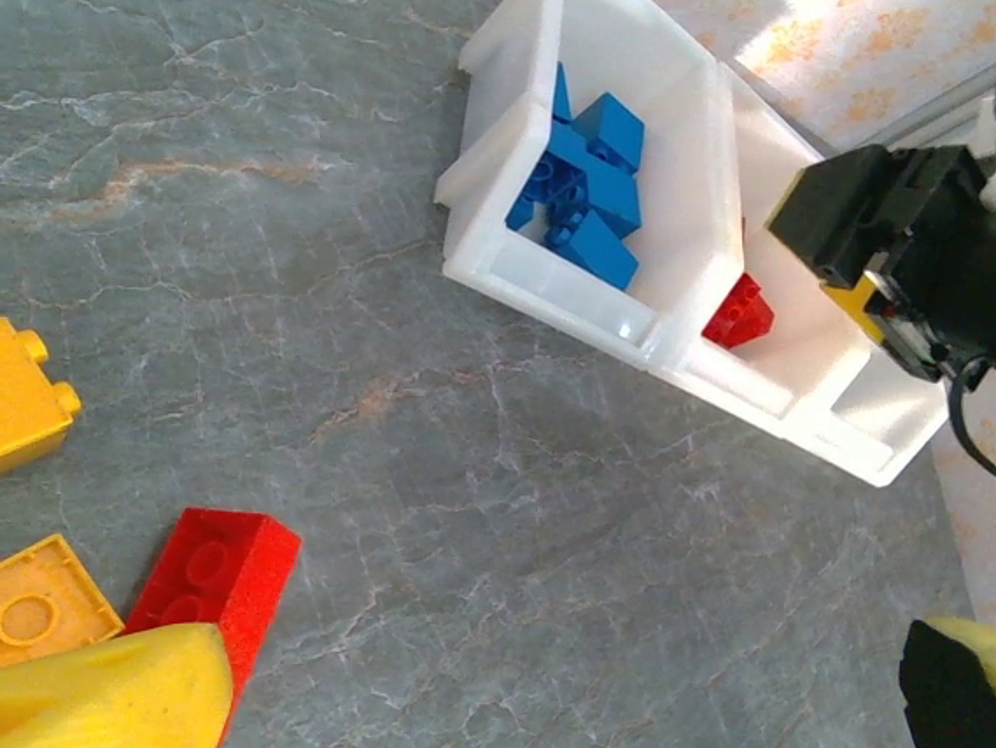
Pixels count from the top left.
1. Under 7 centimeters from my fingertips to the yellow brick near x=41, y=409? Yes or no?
No.
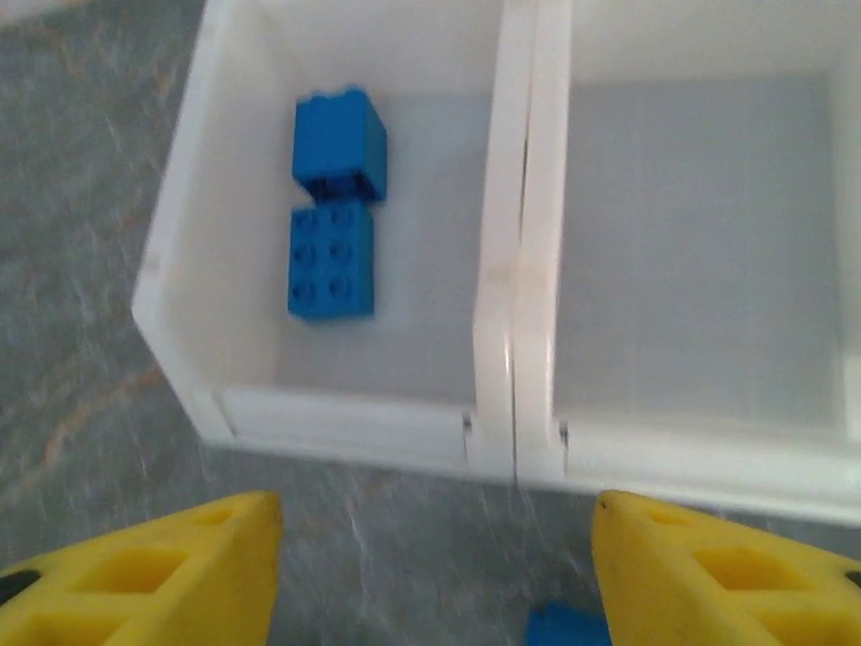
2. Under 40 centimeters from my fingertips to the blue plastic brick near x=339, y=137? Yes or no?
Yes.
